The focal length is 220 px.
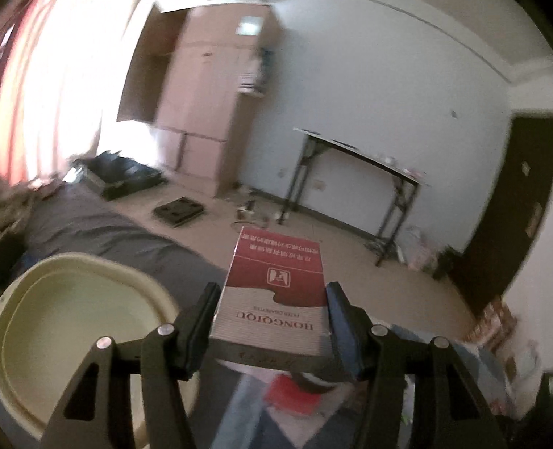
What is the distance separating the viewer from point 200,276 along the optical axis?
345 mm

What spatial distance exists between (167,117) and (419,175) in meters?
2.09

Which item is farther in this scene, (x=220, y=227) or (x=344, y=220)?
(x=344, y=220)

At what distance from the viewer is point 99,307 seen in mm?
207

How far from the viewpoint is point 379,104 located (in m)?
1.61

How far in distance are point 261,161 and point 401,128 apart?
1.36 metres

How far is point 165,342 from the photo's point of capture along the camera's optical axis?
61 millimetres

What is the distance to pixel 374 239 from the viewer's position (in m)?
2.03

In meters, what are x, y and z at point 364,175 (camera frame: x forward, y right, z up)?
(1.915, 0.814, 0.450)

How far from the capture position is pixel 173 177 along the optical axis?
183.1 centimetres

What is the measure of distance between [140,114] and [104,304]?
217.8cm

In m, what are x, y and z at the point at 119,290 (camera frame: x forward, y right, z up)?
(0.234, -0.209, -0.088)

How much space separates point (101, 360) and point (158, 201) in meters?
1.68

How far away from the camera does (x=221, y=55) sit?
1.36 metres

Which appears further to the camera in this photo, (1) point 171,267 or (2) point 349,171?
(2) point 349,171

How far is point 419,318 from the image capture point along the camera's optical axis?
1188 millimetres

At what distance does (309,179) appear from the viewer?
2.07m

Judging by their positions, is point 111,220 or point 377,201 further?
point 377,201

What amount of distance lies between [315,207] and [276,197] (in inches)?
15.32

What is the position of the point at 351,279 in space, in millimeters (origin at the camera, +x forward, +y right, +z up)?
(1410, 506, -369)

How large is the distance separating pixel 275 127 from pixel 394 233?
1391 mm
